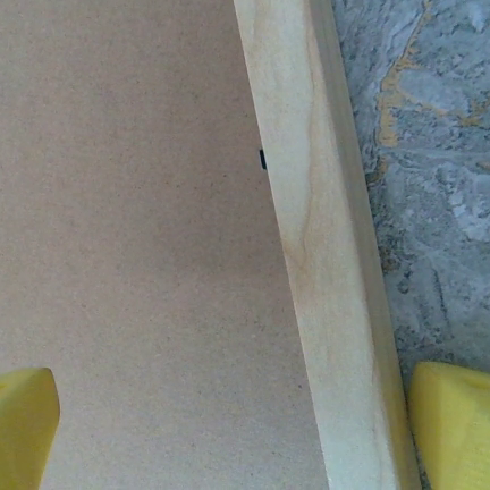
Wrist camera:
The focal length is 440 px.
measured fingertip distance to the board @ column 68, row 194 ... 86 mm
